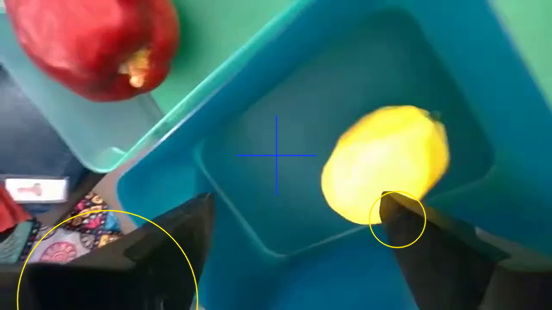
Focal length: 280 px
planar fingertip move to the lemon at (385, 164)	4 centimeters right / 1 centimeter up
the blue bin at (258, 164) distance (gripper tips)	10 centimeters
